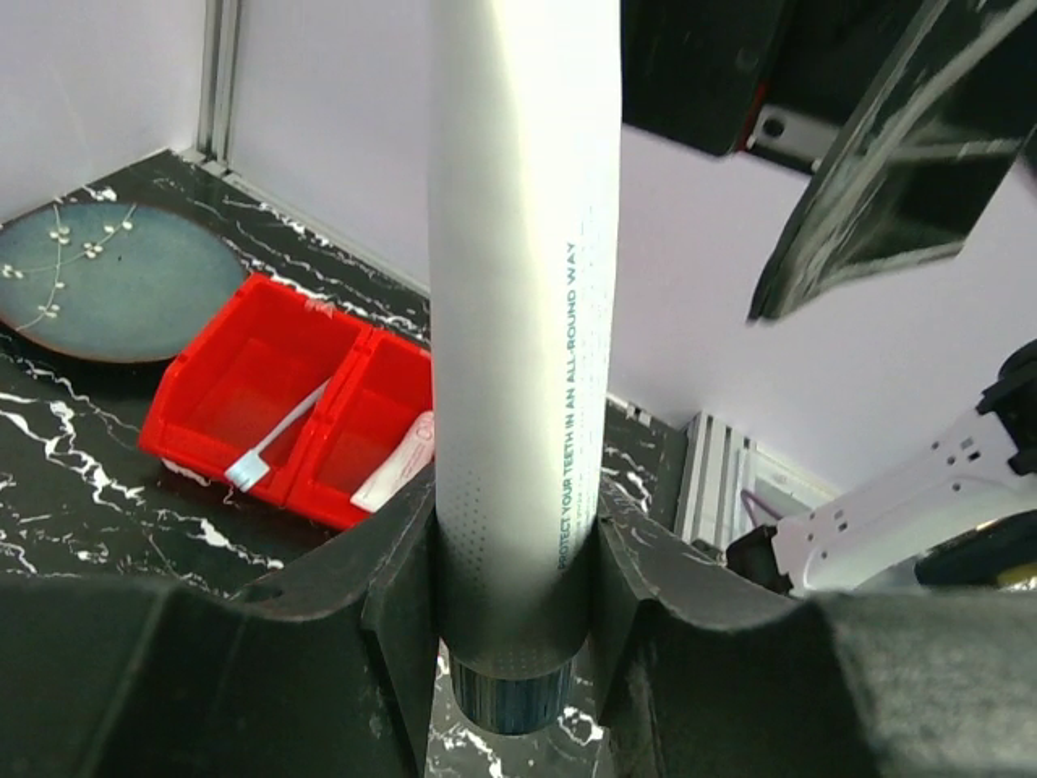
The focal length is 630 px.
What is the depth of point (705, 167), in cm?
66.2
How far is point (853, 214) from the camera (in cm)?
11.3
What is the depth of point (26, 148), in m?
0.58
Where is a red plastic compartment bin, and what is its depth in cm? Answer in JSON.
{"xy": [386, 393], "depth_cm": 64.6}
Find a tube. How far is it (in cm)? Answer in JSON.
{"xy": [527, 93], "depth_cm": 7.4}
